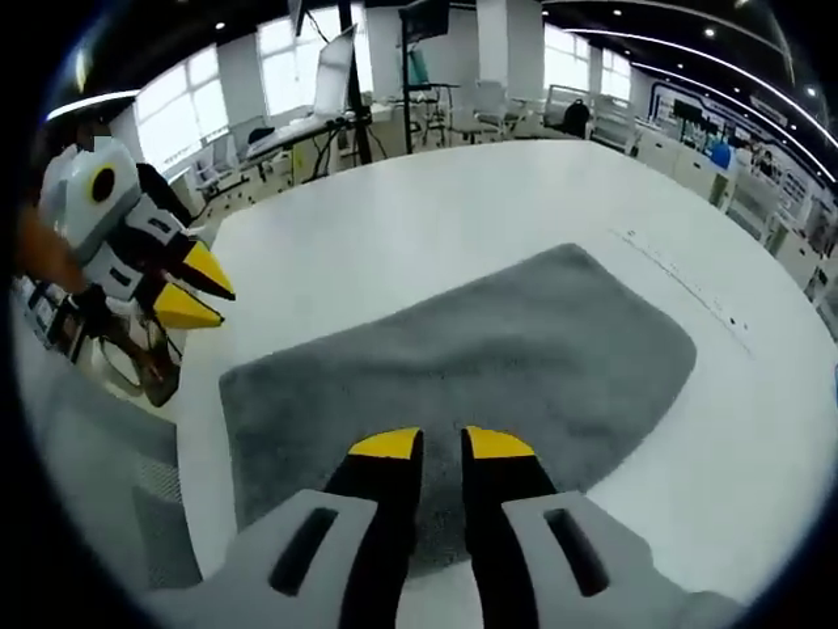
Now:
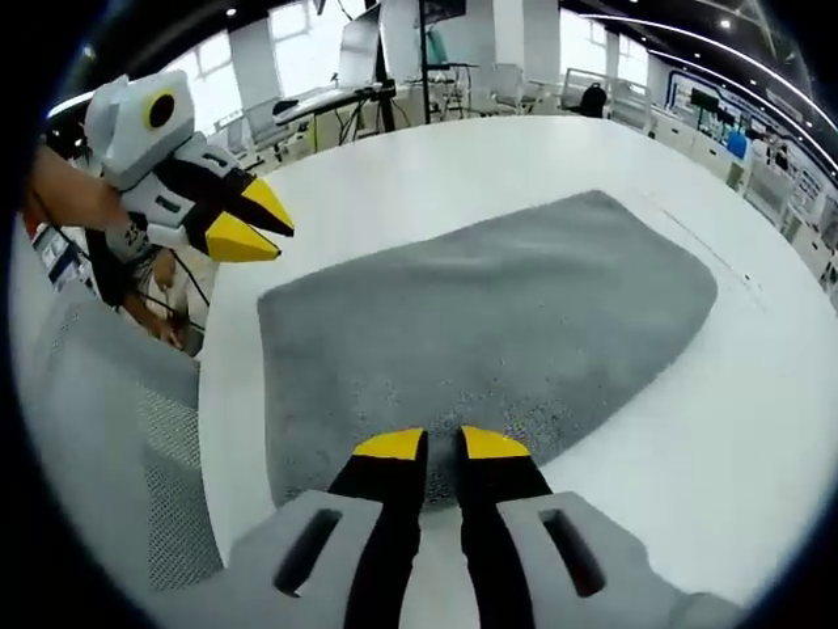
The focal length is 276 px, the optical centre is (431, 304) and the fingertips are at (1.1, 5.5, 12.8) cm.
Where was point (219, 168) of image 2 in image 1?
[163, 234]
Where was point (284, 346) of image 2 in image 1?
[244, 428]
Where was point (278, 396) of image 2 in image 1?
[246, 479]
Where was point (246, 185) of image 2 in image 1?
[188, 251]
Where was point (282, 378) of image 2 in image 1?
[249, 459]
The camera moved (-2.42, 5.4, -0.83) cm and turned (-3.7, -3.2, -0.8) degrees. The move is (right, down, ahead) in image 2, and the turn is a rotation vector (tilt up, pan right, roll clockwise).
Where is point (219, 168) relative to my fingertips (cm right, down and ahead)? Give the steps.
Same point in image 1: (163, 234)
Lens distortion: too large to triangulate
Estimated depth ≈ 14.3 cm
Right of the camera ≈ -16.1 cm
Down from the camera ≈ -10.4 cm
From the fingertips = (right, down, depth) − fingertips = (-16.1, -10.4, 14.3) − (1.1, 5.5, 12.8) = (-17.2, -15.9, 1.5) cm
Between the fingers? no
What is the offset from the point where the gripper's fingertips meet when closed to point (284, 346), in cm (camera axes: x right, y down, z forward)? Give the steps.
Same point in image 1: (244, 428)
Lens distortion: too large to triangulate
Estimated depth ≈ 18.1 cm
Right of the camera ≈ -10.8 cm
Down from the camera ≈ 3.1 cm
From the fingertips = (right, down, depth) − fingertips = (-10.8, 3.1, 18.1) − (1.1, 5.5, 12.8) = (-11.9, -2.4, 5.3) cm
Between the fingers? no
